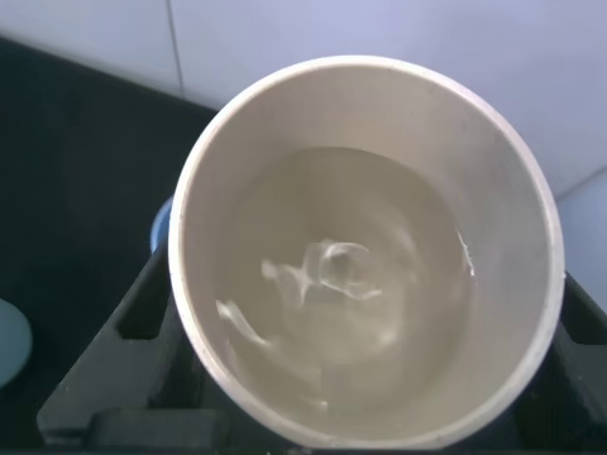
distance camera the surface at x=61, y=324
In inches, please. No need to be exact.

12 in

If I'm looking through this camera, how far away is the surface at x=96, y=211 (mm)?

350 mm

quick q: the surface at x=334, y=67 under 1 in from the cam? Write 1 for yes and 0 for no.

0

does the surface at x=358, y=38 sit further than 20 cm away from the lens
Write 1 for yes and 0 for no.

1

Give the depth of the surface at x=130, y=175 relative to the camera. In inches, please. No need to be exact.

15 in

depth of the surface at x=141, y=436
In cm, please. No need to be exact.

6 cm

